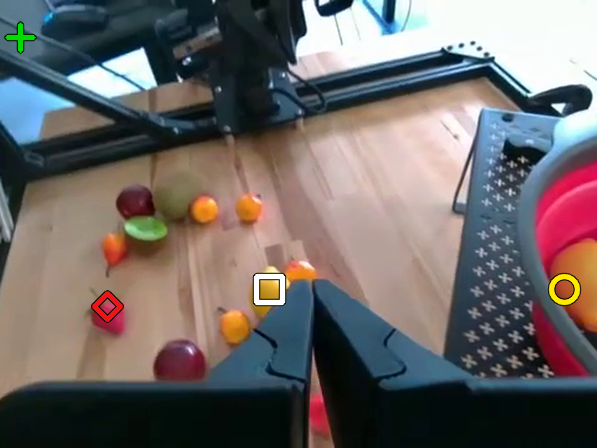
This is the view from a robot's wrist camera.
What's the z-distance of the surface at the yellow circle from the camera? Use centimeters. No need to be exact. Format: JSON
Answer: {"answer_cm": 23}
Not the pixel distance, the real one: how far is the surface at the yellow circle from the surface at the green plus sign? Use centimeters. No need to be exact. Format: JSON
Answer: {"answer_cm": 63}
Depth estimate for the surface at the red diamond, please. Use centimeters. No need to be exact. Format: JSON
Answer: {"answer_cm": 40}
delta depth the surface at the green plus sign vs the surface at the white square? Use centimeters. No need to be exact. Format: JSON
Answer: {"answer_cm": 11}
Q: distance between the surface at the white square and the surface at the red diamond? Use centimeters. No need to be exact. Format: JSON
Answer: {"answer_cm": 17}
